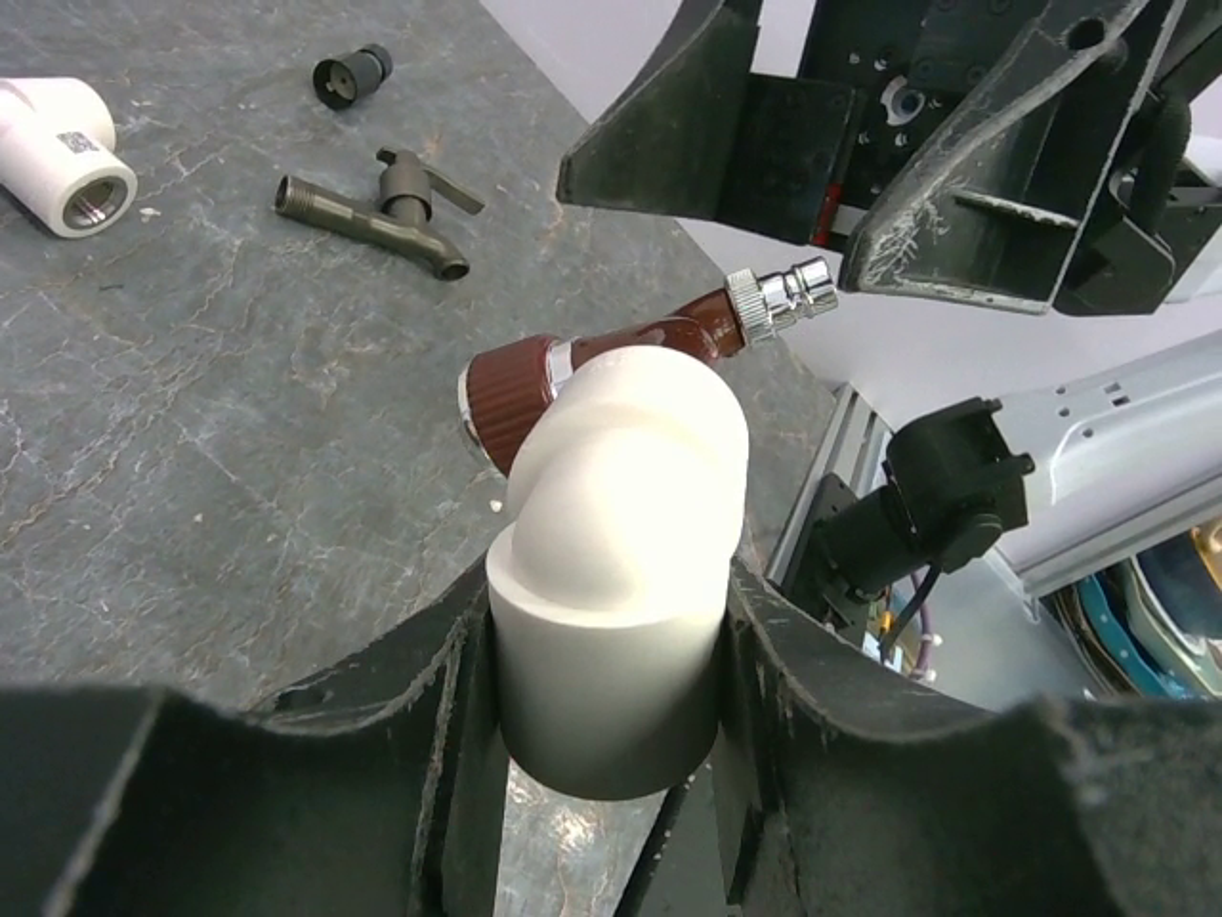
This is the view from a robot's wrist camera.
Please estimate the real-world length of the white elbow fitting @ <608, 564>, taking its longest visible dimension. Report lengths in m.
0.069 m.
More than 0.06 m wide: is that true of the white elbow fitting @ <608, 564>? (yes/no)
No.
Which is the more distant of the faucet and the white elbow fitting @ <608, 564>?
The faucet.
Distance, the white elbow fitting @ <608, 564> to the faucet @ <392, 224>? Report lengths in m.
0.369 m.
